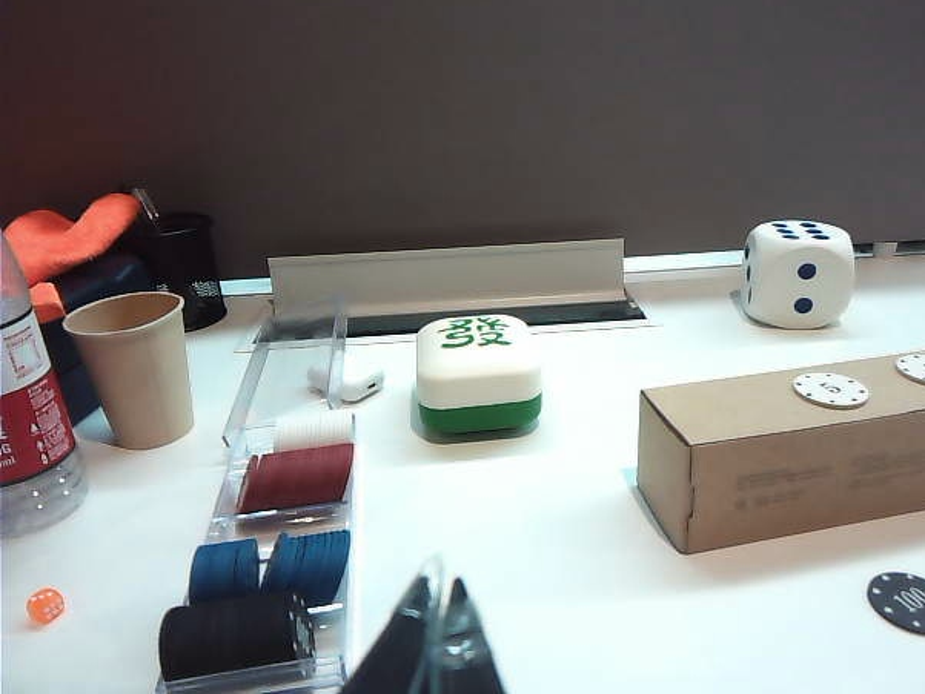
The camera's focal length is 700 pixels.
The camera depth at the green-and-white tile at (478,373) is 18.3 inches.
The off-center distance of the paper cup at (132,366) from the gripper centerline is 9.4 inches left.
The left-right offset of the bottle at (28,419) with respect to the end effector is 10.2 inches left.
